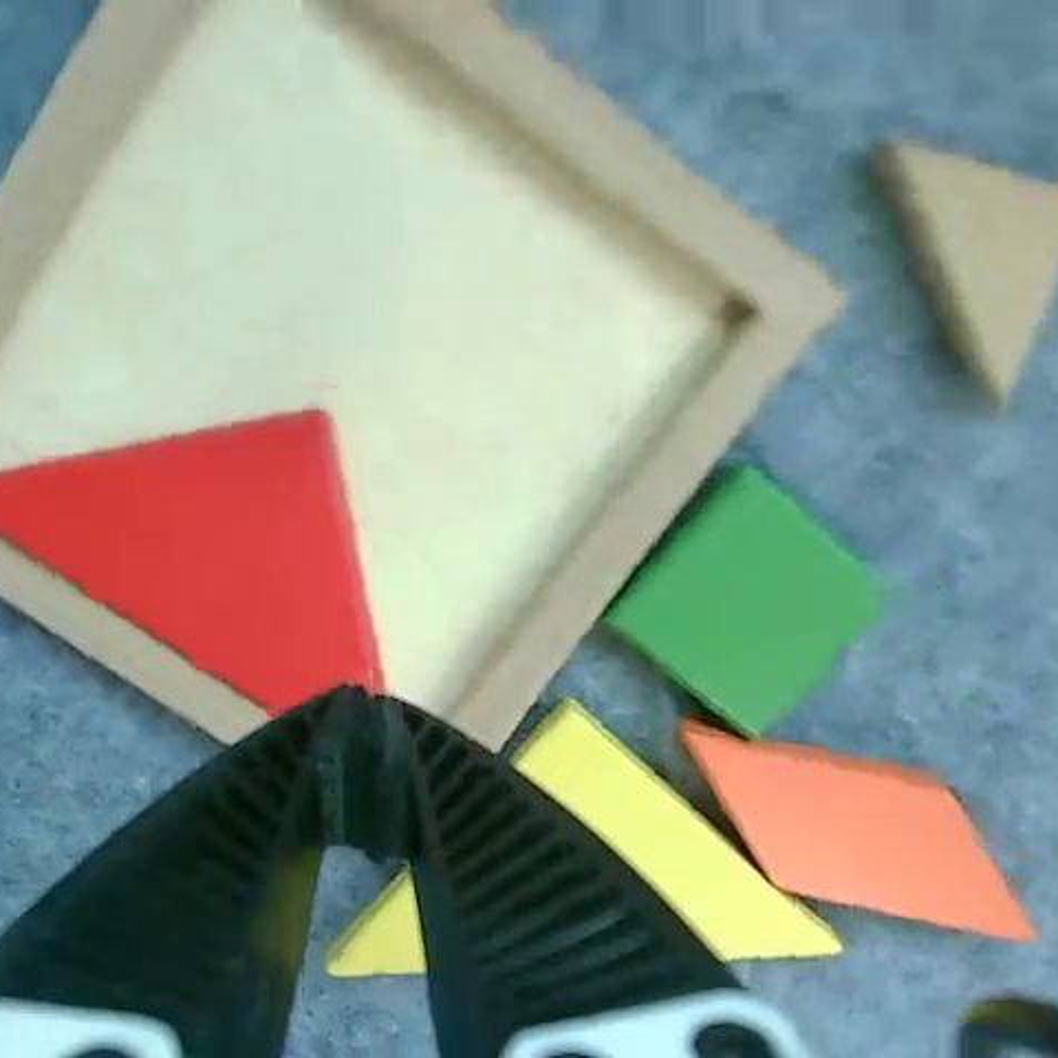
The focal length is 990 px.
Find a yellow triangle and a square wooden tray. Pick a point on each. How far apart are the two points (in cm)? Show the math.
Yellow triangle: at (651, 847), depth: about 17.5 cm
Square wooden tray: at (366, 265), depth: about 16.4 cm
Offset in the image plane: about 11.1 cm
Depth offset = 17.5 - 16.4 = 1.1 cm
Straight-line distance = sqrt(offset in the image plane^2 + depth offset^2) = sqrt(11.1^2 + 1.1^2) = 11.2 cm
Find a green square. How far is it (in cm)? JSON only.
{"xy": [743, 598], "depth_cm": 16.6}
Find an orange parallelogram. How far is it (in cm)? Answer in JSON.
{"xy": [849, 827], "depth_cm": 17.2}
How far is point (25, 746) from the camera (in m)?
0.186
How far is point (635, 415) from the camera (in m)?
0.167
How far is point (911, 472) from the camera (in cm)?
17.0
